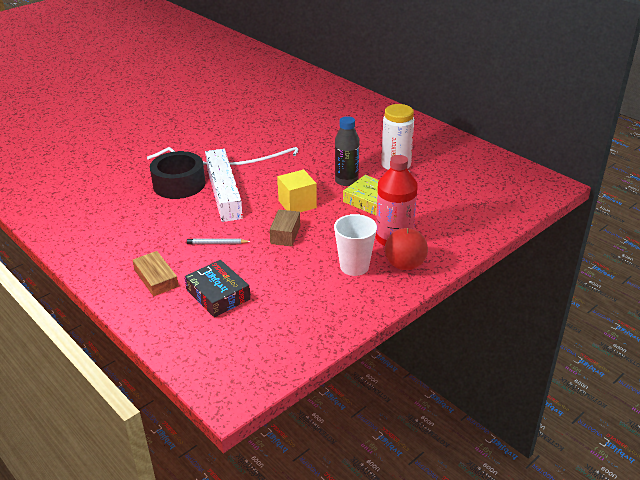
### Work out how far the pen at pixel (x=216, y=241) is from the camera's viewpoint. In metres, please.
1.34 metres

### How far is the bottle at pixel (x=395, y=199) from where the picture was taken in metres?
1.27 metres

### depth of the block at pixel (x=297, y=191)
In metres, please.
1.40 metres

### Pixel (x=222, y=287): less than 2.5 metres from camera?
yes

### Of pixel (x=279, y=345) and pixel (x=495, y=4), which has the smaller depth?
pixel (x=279, y=345)

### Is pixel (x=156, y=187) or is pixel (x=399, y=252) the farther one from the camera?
pixel (x=156, y=187)

